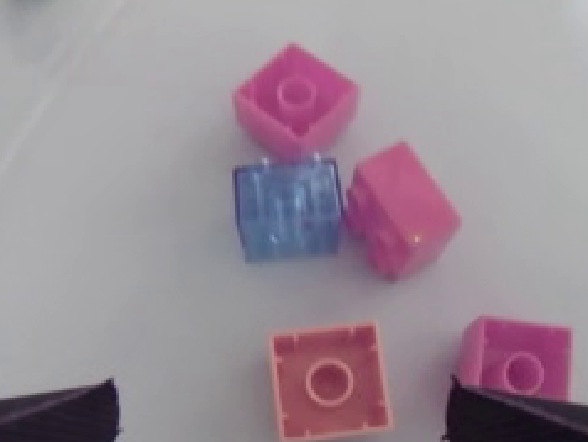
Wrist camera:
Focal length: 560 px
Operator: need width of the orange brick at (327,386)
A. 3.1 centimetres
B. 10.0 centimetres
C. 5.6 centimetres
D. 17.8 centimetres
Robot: A. 3.1 centimetres
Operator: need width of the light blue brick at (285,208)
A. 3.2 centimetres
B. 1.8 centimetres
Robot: A. 3.2 centimetres
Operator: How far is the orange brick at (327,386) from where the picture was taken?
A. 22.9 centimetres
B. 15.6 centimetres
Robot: B. 15.6 centimetres
